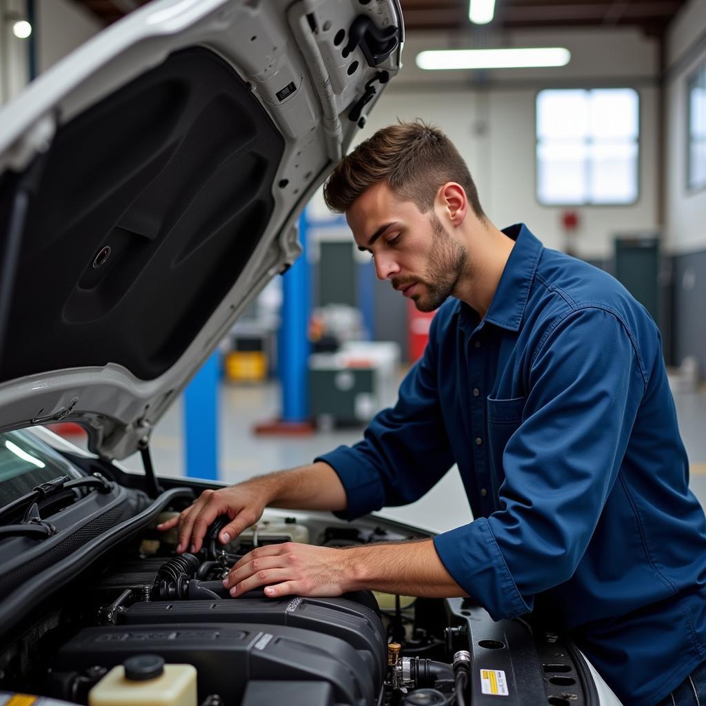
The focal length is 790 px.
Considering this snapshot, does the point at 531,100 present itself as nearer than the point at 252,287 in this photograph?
No

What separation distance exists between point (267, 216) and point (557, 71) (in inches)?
450

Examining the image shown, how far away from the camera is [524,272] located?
59.3 inches

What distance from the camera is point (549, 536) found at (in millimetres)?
1161

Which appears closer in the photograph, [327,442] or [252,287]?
[252,287]

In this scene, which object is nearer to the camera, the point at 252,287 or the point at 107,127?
the point at 107,127

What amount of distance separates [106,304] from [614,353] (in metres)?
0.86

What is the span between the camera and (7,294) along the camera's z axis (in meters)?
0.78

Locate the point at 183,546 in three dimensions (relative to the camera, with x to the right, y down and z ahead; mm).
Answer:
(-332, 378, 1537)

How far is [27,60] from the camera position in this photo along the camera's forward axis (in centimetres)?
776

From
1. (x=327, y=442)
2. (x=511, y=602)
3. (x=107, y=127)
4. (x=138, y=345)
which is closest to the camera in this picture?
(x=107, y=127)

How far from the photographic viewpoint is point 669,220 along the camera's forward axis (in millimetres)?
11641

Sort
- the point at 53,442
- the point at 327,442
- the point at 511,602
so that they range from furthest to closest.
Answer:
1. the point at 327,442
2. the point at 53,442
3. the point at 511,602

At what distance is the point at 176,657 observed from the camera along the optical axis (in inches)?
41.1

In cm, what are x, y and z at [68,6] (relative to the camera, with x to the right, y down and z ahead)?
(-355, -433, 983)

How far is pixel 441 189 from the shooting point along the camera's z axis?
1.51 m

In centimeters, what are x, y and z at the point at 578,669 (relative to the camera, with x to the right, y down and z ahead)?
(34, 48, 120)

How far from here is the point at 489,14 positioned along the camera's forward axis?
7195 mm

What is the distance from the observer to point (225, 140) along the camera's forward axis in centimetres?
131

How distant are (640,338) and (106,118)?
934mm

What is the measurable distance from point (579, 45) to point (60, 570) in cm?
1229

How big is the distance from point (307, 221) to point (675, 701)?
19.3 feet

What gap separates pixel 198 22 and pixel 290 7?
0.24 meters
